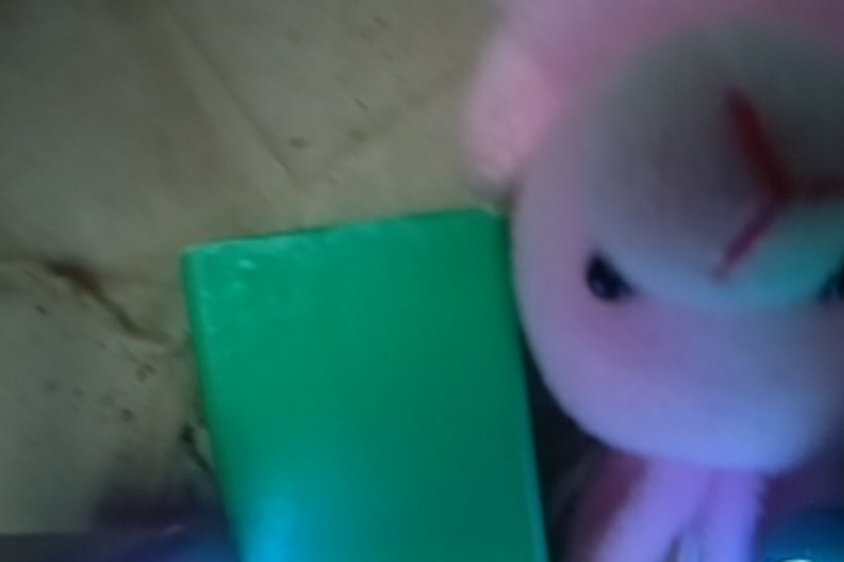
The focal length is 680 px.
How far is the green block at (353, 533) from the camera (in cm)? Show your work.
True size ≈ 3.3 cm
Edge pixels: (239, 550), (541, 507)
Size in the image = sqrt((541 - 239)^2 + (550 - 507)^2) = 305 px
Depth = focal length * true size / size in the image = 680 * 3.3 / 305 = 7.4 cm
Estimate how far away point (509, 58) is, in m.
0.076
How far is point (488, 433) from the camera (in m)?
0.073
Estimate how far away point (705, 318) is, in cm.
6.9
